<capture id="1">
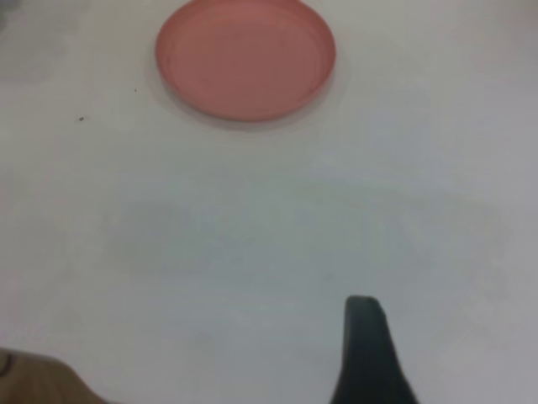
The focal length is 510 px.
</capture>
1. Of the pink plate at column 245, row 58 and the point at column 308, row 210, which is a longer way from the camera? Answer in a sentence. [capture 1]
The pink plate at column 245, row 58 is the more distant one.
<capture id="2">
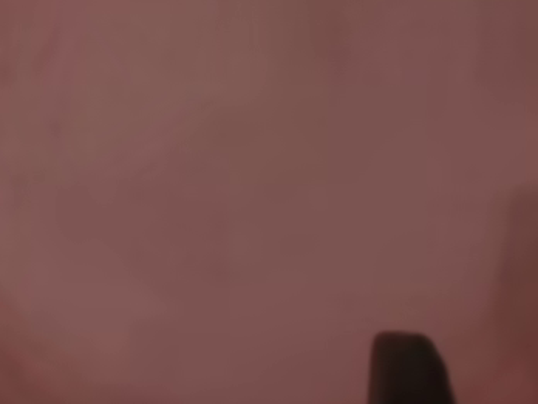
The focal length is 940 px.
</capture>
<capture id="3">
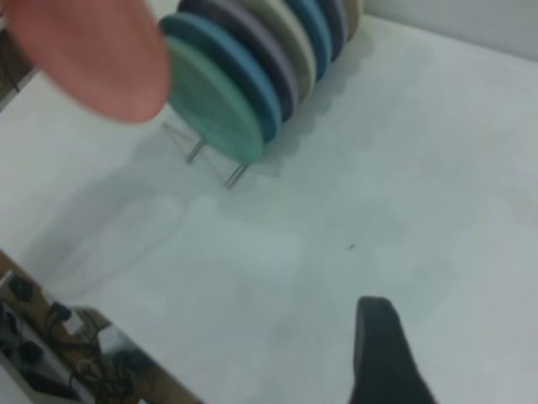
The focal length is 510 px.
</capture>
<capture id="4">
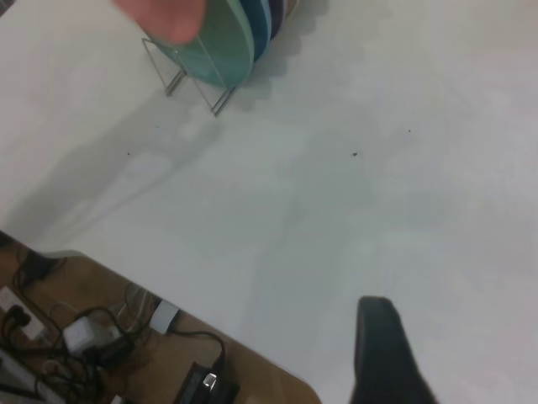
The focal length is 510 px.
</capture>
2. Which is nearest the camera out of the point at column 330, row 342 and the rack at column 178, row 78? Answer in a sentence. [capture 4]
That's the point at column 330, row 342.
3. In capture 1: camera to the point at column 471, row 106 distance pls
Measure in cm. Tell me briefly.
Looks like 56.8 cm.
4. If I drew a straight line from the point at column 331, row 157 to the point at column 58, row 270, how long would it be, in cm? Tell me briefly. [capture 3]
41.7 cm or so.
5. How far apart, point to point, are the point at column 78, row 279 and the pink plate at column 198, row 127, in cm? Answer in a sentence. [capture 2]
I'd say 5.1 cm.
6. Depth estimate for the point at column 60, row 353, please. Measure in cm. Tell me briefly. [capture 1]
Depth: 42.8 cm.
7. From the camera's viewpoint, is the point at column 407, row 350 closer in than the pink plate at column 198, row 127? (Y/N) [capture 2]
Y.
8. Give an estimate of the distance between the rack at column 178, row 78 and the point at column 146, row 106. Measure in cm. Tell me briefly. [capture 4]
Straight line: 5.8 cm.
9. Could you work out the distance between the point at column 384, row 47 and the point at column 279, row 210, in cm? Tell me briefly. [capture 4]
Best guess: 25.4 cm.
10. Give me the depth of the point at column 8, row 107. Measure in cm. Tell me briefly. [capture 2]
22.0 cm.
